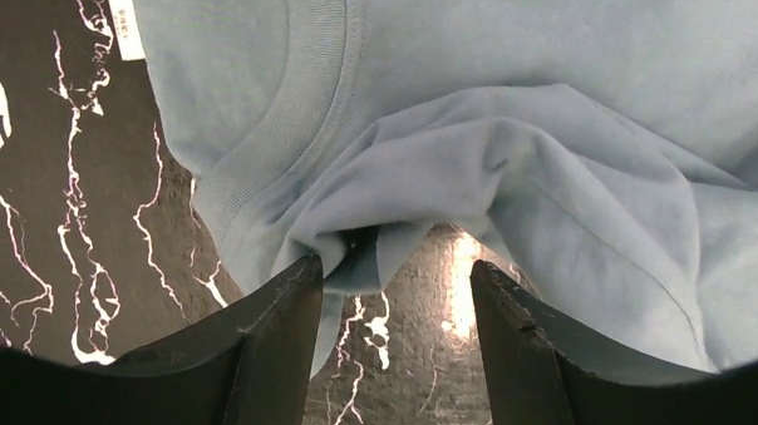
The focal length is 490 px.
Left/right offset of the small white tag with respect to the end effector?
[1] 106 mm right
[2] 106 mm left
-> 2
remaining fingertip advance to the small white tag?
[1] 96 mm
[2] 49 mm
[3] 376 mm
[4] 190 mm
-> 1
Compute the distance from the fingertips to the cloth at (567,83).
[1] 213 mm
[2] 27 mm
[3] 53 mm
[4] 107 mm
-> 4
